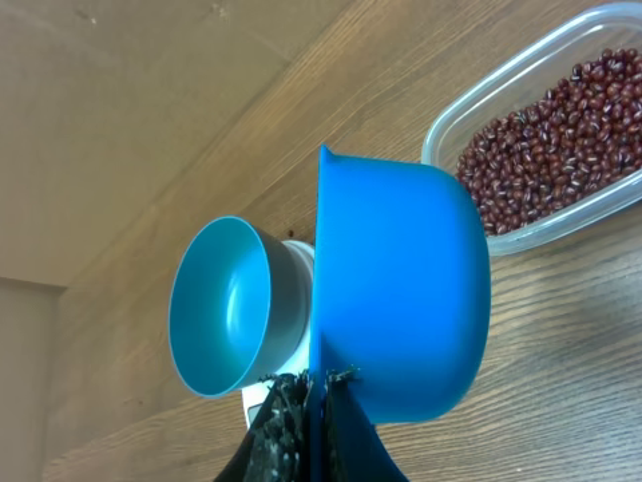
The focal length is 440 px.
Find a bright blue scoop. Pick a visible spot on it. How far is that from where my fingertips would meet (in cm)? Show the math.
Where the fingertips would meet: at (322, 398), depth ~ 9.5 cm
Bright blue scoop: at (401, 260), depth ~ 10.3 cm
Ahead = object depth - fingertip depth = 10.3 - 9.5 = 0.8 cm
Right of the fingertips ~ 1.9 cm
Down from the fingertips ~ -3.0 cm
Total distance = sqrt(ahead**2 + right**2 + down**2) = sqrt(0.8**2 + 1.9**2 + (-3.0)**2) = 3.6 cm
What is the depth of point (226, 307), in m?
0.480
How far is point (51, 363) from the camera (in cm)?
94.0
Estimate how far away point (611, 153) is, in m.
0.254
